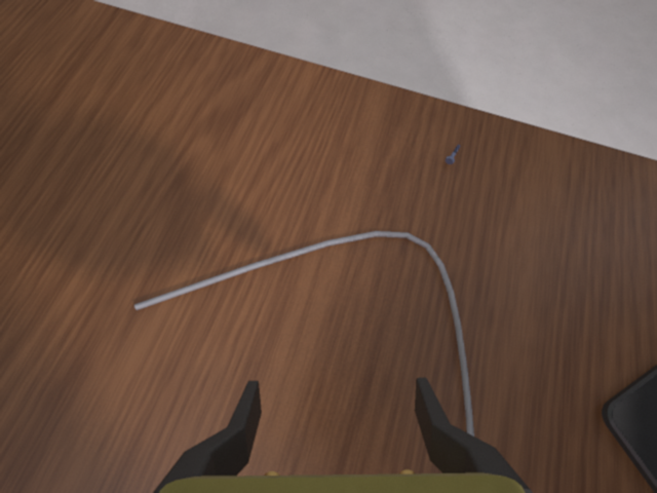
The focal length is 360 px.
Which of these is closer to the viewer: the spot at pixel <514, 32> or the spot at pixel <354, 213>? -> The spot at pixel <354, 213>
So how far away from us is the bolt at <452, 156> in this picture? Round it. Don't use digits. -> Twelve inches
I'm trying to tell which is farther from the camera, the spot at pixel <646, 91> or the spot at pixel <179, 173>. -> The spot at pixel <646, 91>
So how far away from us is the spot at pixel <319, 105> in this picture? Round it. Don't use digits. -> Twelve inches
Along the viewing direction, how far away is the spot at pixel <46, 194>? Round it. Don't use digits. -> Eleven inches
